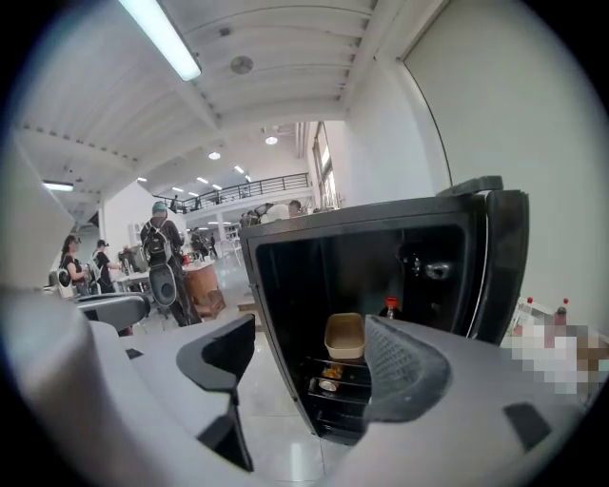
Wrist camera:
Input: What is the depth value of pixel (249, 308) in m? No need to be exact.
Output: 2.0 metres
Input: Guess how far the red-capped bottle @ (389, 306) is from the lens. (Unit: m) No need to be exact.
Output: 0.3 metres
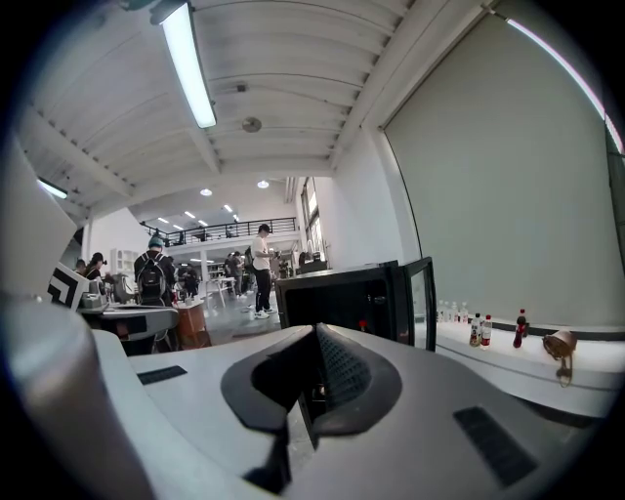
Input: What is the depth value of pixel (344, 199) in m? No need to be exact.
Output: 2.5 metres
Input: Guess how far pixel (411, 143) is from the lens. (Unit: m) No need to be exact.
Output: 1.3 metres
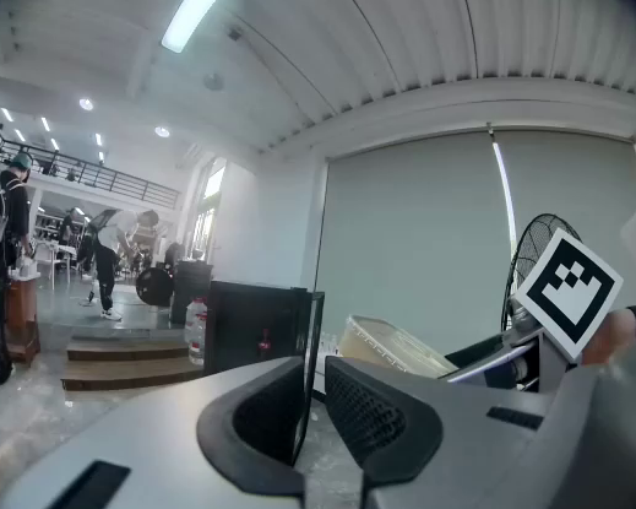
Input: What is the depth value of pixel (319, 254) in m? No need to be exact.
Output: 2.2 metres
Input: Guess how far the fridge @ (248, 323) is from the lens. (Unit: m) No need to be exact.
Output: 0.8 metres
